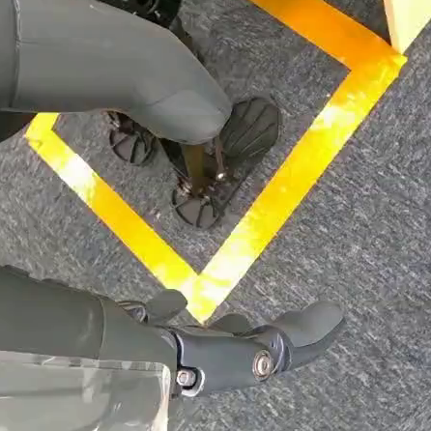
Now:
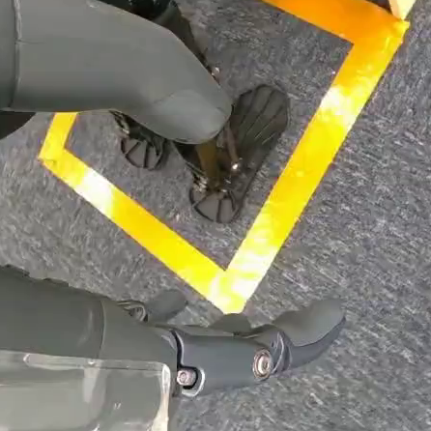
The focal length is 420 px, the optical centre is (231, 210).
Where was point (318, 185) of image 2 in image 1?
[299, 203]
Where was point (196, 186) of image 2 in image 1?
[180, 189]
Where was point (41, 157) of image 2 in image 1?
[27, 136]
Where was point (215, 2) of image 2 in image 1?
[221, 7]
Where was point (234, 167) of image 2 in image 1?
[219, 176]
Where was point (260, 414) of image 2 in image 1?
[216, 418]
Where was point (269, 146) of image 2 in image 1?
[256, 159]
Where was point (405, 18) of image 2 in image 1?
[403, 53]
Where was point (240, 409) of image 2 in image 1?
[197, 411]
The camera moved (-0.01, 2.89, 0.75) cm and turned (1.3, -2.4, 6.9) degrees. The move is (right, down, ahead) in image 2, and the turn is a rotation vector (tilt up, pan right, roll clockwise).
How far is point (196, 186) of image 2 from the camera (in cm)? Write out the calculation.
Match in image 1: (180, 189)
Lens distortion: small
Corrected for the turn = (180, 189) rotated by (-1.3, 2.4, -6.9) degrees = (196, 204)
Shift in y = 204 − 186 = 18 px
Pixels from centre = 204 − 210 = -6 px
Depth = (focal length × move down − pixels from centre × move ahead) ÷ shift = (420 × 2.89 − (-6) × 0.75) ÷ 18 = (1213.8 − (-4.5)) ÷ 18 = 1218.3 ÷ 18 = 67.7 cm
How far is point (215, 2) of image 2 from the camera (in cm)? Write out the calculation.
Match in image 1: (221, 7)
Lens distortion: small
Corrected for the turn = (221, 7) rotated by (-1.3, 2.4, -6.9) degrees = (215, 20)
Shift in y = 20 − 2 = 18 px
Pixels from centre = 20 − 210 = -190 px
Depth = (focal length × move down − pixels from centre × move ahead) ÷ shift = (420 × 2.89 − (-190) × 0.75) ÷ 18 = (1213.8 − (-142.5)) ÷ 18 = 1356.3 ÷ 18 = 75.3 cm
